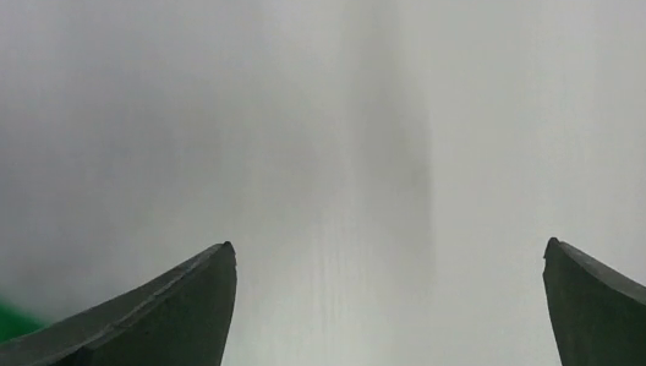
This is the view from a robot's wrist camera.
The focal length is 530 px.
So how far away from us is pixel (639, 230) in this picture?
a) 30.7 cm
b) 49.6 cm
a) 30.7 cm
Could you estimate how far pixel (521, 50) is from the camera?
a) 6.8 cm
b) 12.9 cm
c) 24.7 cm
c) 24.7 cm
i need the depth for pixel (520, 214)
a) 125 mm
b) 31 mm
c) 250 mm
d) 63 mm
c) 250 mm
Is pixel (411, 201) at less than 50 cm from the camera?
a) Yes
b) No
a) Yes
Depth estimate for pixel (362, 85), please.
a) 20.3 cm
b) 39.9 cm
a) 20.3 cm
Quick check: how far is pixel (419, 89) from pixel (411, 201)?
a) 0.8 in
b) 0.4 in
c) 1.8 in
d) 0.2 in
c) 1.8 in
